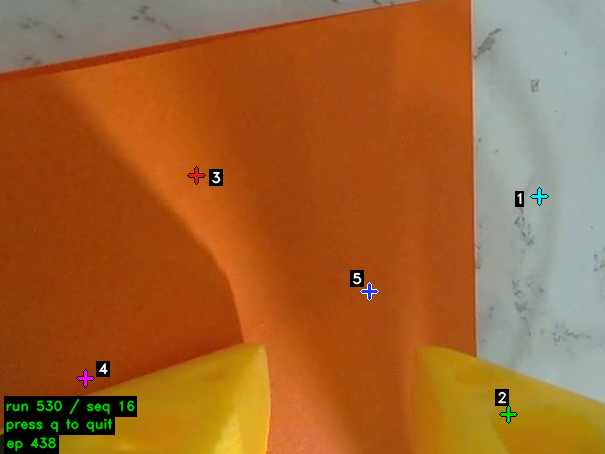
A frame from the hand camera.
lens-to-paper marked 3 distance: 7.7 centimetres
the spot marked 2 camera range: 6.8 centimetres
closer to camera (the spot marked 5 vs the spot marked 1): the spot marked 5
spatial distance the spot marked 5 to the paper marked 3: 4.4 centimetres
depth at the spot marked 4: 7.5 centimetres
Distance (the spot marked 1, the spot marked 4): 11.5 centimetres
